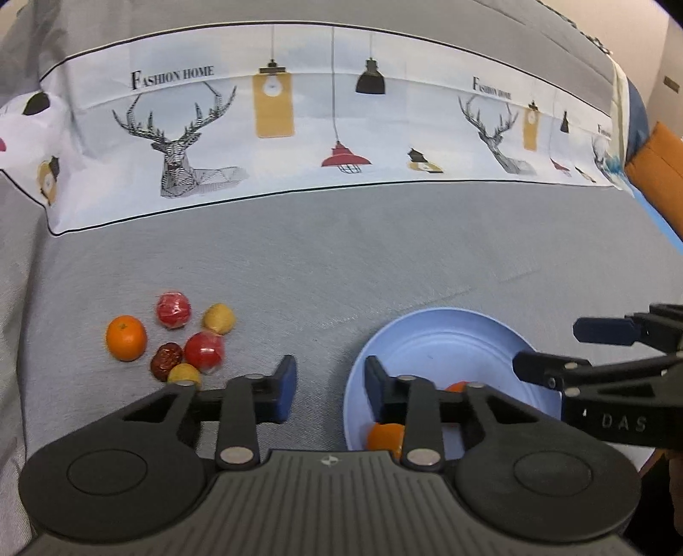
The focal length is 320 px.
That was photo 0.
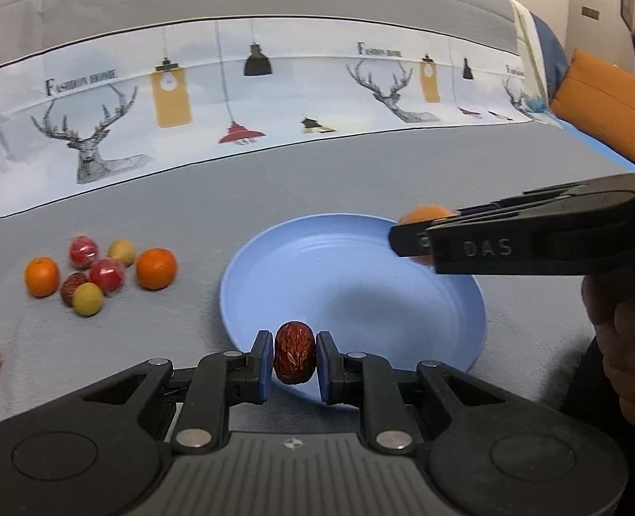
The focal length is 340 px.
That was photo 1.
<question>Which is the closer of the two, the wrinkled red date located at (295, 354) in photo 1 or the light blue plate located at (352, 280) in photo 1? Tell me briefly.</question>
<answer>I'd say the wrinkled red date.</answer>
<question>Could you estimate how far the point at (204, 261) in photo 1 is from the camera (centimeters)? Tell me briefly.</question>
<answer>Depth: 30 cm.</answer>
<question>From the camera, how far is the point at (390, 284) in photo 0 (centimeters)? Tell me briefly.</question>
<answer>Around 32 cm.</answer>
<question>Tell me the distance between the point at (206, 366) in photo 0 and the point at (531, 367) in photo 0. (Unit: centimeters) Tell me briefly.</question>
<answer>Looks like 22 cm.</answer>
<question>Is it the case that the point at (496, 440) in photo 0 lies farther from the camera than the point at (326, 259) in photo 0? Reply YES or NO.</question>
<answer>NO.</answer>
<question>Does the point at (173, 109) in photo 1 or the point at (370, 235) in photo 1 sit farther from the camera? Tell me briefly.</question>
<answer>the point at (173, 109) in photo 1</answer>
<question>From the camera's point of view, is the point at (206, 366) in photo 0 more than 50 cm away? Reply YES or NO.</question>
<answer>NO.</answer>
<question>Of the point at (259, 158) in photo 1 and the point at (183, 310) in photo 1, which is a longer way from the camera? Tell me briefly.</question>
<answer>Farther: the point at (259, 158) in photo 1</answer>
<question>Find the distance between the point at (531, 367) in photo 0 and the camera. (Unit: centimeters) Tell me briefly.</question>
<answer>About 15 cm.</answer>
